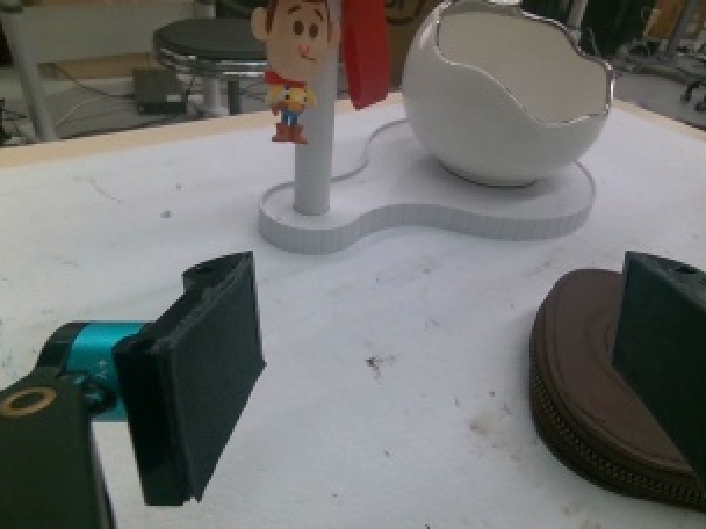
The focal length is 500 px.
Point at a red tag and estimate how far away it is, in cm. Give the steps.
Position in the image: (363, 75)
Edges: (344, 54), (388, 54)
Size in the image = 388 - 344 = 44 px
True size ≈ 2.1 cm
Depth = focal length × true size / size in the image = 500 × 2.1 / 44 = 23.9 cm
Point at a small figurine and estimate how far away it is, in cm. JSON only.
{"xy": [296, 29], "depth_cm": 19.1}
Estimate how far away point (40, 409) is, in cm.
6.1
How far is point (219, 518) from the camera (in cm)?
15.2
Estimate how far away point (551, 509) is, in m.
0.170
